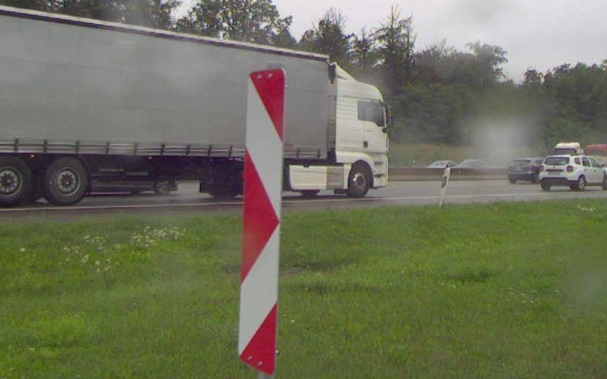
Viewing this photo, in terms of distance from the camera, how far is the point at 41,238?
32.6ft

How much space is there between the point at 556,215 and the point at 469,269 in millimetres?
9920

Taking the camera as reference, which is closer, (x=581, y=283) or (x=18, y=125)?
(x=581, y=283)

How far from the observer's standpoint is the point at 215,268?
377 inches

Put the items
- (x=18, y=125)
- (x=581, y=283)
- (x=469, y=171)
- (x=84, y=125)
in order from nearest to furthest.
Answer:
(x=581, y=283)
(x=18, y=125)
(x=84, y=125)
(x=469, y=171)

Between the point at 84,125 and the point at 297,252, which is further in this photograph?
the point at 84,125

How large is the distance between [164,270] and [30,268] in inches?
63.5

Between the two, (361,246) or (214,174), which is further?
(214,174)

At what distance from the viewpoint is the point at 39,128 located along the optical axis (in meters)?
15.4

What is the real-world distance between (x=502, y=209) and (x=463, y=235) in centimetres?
410

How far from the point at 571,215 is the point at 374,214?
5339mm

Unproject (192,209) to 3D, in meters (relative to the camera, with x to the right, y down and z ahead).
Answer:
(-1.98, 0.33, 12.98)

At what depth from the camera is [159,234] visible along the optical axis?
35.1ft

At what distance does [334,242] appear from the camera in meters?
11.7

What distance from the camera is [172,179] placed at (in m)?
17.8

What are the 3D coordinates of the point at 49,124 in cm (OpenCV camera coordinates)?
(-548, -135, 1563)

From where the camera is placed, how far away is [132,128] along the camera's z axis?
17177 millimetres

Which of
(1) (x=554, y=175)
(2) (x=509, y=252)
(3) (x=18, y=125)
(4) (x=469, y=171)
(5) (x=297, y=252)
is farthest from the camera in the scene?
(4) (x=469, y=171)

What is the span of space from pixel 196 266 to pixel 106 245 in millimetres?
1274

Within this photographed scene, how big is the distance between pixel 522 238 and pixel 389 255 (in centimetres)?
307

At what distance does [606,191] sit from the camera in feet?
78.4

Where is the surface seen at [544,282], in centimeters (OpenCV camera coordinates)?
(230, 85, 710)

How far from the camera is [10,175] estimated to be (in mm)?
15065
